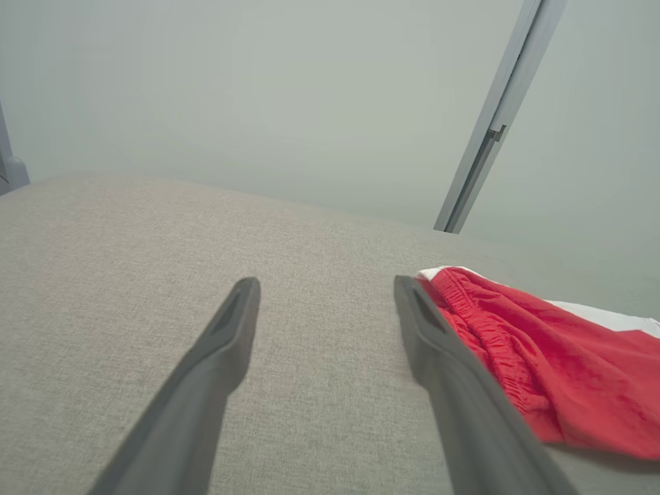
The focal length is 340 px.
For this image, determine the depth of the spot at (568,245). Close to 0.827 meters.
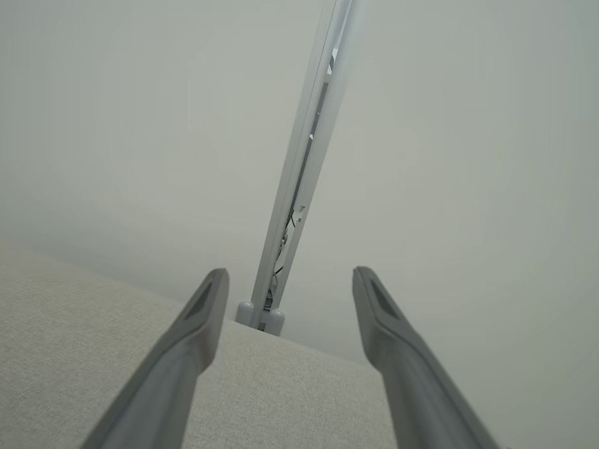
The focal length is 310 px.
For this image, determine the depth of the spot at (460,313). Close to 0.668 meters.
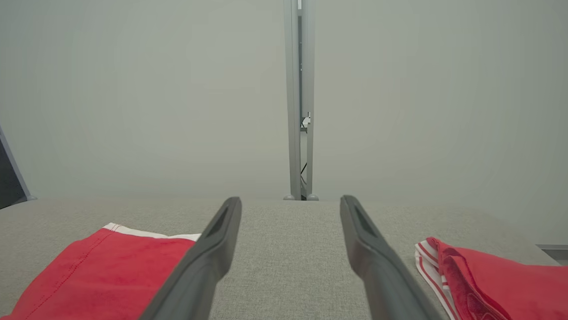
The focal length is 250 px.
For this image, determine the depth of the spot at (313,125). Close to 0.719 meters.
